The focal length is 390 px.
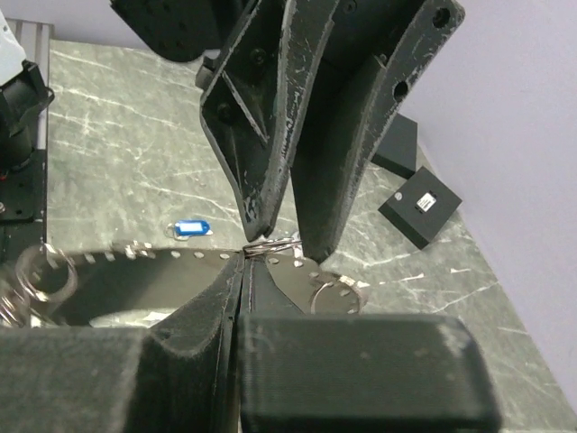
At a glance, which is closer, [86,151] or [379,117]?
[379,117]

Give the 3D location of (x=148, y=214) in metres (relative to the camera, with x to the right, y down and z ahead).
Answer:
(-0.192, -0.003, 0.523)

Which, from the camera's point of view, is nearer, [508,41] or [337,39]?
[337,39]

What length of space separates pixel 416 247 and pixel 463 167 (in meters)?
0.209

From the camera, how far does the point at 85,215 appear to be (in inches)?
19.18

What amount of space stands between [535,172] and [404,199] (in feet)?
0.674

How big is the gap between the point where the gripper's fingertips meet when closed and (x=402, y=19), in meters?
0.118

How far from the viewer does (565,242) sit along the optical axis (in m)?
0.619

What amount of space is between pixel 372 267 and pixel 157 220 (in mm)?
334

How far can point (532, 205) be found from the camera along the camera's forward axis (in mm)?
661

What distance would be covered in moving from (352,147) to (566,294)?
627mm

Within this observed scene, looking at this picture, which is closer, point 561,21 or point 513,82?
point 561,21

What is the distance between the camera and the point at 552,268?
0.638m

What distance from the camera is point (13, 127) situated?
39.9cm

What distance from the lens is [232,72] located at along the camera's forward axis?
0.171 meters

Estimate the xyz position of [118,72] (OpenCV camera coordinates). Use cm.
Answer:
(-29.1, -24.5, 64.5)

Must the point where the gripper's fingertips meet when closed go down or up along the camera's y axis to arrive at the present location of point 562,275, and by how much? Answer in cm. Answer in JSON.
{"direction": "down", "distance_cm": 7.3}

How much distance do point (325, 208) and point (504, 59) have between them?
69.3 centimetres

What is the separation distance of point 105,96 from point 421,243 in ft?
1.878

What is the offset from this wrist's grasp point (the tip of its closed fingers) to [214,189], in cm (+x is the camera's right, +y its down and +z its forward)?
(-9.8, -5.8, 43.9)

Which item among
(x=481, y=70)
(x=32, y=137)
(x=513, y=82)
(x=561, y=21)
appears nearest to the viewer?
(x=32, y=137)

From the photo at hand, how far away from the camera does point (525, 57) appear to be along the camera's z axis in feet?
2.172

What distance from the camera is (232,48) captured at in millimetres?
167

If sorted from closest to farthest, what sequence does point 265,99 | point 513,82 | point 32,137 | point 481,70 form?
1. point 265,99
2. point 32,137
3. point 513,82
4. point 481,70

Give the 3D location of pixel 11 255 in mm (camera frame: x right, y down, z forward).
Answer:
(-317, 45, 424)

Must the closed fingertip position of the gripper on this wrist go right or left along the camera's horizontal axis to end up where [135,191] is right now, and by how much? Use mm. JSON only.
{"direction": "left", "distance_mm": 199}

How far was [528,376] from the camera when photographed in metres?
0.620
